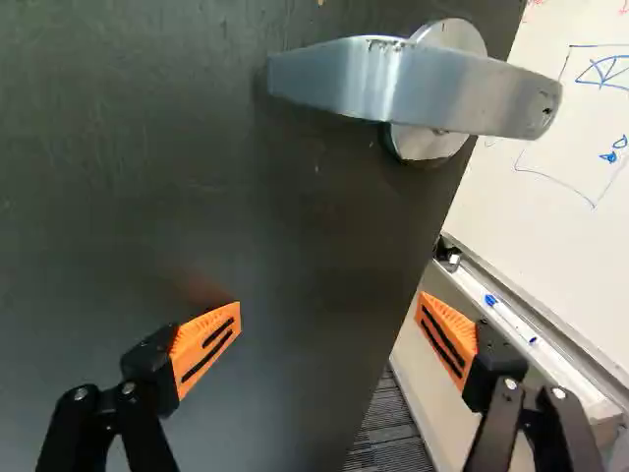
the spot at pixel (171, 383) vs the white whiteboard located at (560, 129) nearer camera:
the spot at pixel (171, 383)
